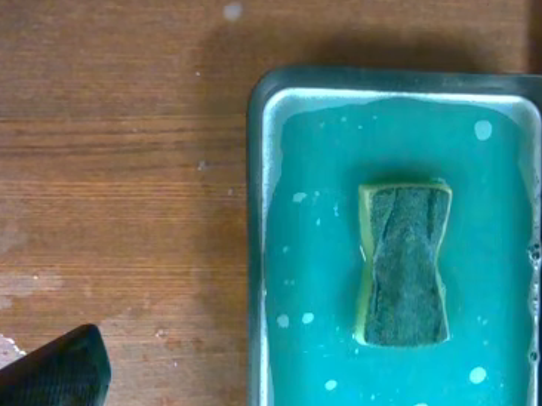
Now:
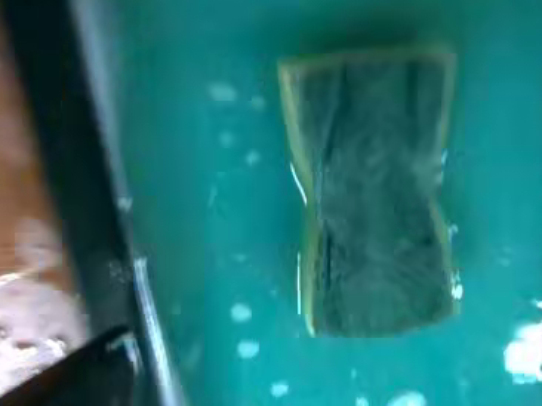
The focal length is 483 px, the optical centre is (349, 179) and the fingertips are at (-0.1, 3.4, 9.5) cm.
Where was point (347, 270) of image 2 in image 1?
[387, 304]
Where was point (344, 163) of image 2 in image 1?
[392, 241]
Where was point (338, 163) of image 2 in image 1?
[389, 240]
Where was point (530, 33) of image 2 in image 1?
[497, 181]
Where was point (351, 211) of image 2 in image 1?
[393, 267]
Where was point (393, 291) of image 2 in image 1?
[413, 318]
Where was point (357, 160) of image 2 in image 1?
[399, 239]
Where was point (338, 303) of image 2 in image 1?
[380, 323]
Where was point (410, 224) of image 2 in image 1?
[425, 279]
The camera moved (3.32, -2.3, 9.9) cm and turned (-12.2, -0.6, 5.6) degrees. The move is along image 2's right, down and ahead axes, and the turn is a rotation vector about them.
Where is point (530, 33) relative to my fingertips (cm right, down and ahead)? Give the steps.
In image 1: (497, 181)
Lens distortion: too large to triangulate
Depth by eye ≈ 18.8 cm
Right of the camera = (x − centre x) × depth / focal length = (530 − 349) × 18.8 / 483 = 7.0 cm
Down from the camera = (y − centre y) × depth / focal length = (33 − 179) × 18.8 / 483 = -5.7 cm
Offset = (right, down, depth) − fingertips = (7.0, -5.7, 18.8) − (-0.1, 3.4, 9.5) = (7.1, -9.1, 9.3) cm
Between the fingers? no
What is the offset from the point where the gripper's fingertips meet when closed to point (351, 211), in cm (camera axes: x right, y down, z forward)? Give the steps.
In image 1: (393, 267)
Lens distortion: small
Corrected for the turn = (393, 267) rotated by (12.2, 0.6, -5.6) degrees = (401, 159)
Disparity in y = 159 − 211 = -52 px
Pixels from centre = 159 − 179 = -20 px
Depth = (focal length × move down − pixels from centre × move ahead) / disparity = (483 × (-2.3) − (-20) × 9.9) / (-52) = (-1110.9 − (-198)) / (-52) = -912.9 / (-52) = 17.6 cm
Right of the camera = (x − centre x) × depth / focal length = (351 − 349) × 17.6 / 483 = 0.1 cm
Down from the camera = (y − centre y) × depth / focal length = (211 − 179) × 17.6 / 483 = 1.2 cm
Offset = (right, down, depth) − fingertips = (0.1, 1.2, 17.6) − (-0.1, 3.4, 9.5) = (0.2, -2.2, 8.1) cm
Between the fingers? no
